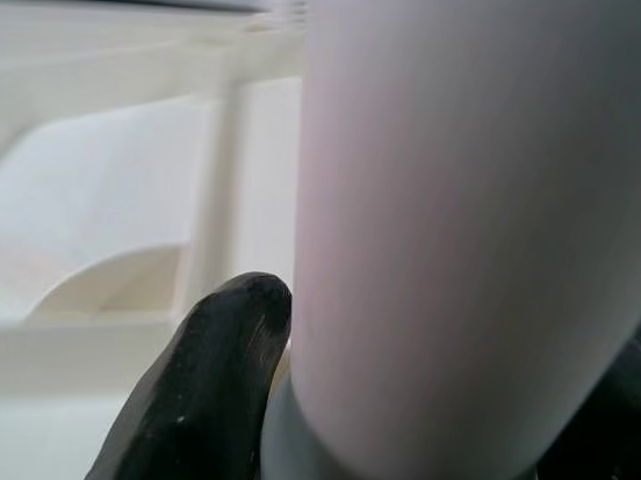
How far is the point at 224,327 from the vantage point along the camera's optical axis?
68 mm

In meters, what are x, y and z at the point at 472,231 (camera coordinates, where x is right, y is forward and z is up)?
(0.016, 0.049, 0.001)

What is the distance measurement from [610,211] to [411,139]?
0.022m

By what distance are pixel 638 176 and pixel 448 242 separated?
2.0 cm

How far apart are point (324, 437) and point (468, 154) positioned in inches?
1.54

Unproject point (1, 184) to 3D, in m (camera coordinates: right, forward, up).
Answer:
(-0.141, 0.213, 0.024)

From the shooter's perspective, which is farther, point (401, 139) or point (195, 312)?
point (195, 312)

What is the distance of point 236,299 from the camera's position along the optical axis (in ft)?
0.242

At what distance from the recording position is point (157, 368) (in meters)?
0.063

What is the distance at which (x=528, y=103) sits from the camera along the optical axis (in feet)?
0.139

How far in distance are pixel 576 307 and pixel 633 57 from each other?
0.028 metres

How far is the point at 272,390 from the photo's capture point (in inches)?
2.64

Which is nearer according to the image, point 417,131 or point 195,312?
point 417,131

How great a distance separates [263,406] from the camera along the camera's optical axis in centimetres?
6.5

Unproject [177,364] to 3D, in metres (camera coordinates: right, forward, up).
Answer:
(-0.019, 0.062, -0.016)

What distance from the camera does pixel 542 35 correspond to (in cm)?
4.0

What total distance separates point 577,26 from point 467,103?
0.011 metres

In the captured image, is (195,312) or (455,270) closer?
(455,270)

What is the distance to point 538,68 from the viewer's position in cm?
4.1

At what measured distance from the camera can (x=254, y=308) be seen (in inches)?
2.89
